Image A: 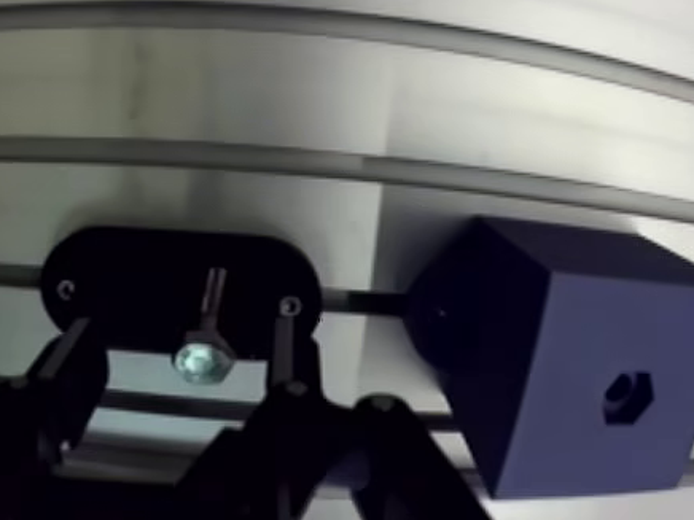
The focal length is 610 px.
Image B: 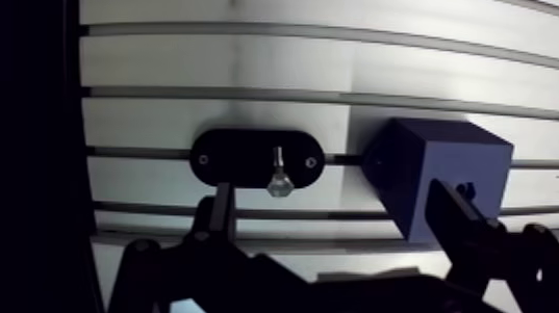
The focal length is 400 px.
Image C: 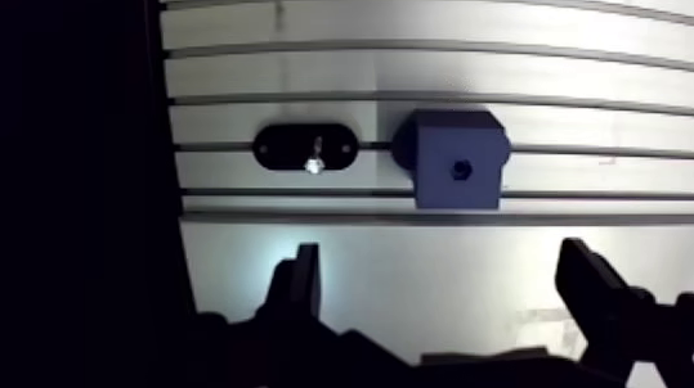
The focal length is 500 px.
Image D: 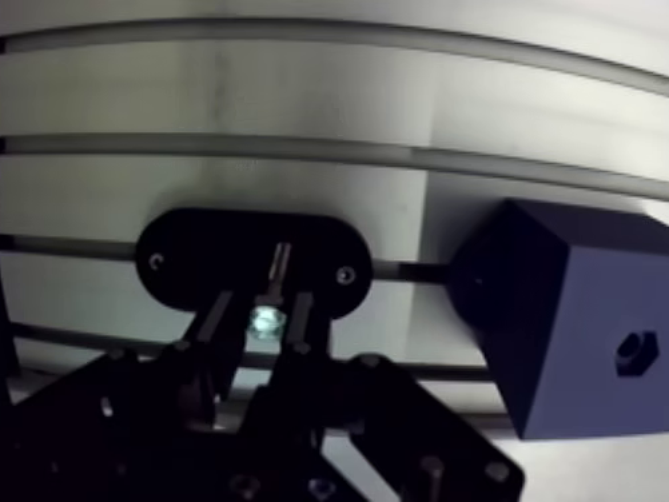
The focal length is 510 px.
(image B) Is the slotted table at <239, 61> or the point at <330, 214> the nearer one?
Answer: the slotted table at <239, 61>
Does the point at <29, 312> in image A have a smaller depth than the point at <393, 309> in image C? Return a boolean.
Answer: true
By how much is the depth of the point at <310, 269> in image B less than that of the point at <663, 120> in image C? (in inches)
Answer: 4.2 inches
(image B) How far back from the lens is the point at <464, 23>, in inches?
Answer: ~11.4 inches
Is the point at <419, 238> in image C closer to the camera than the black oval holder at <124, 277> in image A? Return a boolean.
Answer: false
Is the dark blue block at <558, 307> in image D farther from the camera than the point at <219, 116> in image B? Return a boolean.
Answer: false
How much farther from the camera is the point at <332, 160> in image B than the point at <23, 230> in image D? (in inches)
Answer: 4.1 inches
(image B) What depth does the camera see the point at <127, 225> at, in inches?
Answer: ~12.9 inches
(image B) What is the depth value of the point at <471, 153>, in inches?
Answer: ~9.9 inches
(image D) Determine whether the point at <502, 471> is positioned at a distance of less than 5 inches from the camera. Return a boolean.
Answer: true
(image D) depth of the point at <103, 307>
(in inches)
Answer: ~9.2 inches
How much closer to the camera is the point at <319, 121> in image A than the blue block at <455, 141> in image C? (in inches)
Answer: 7.8 inches
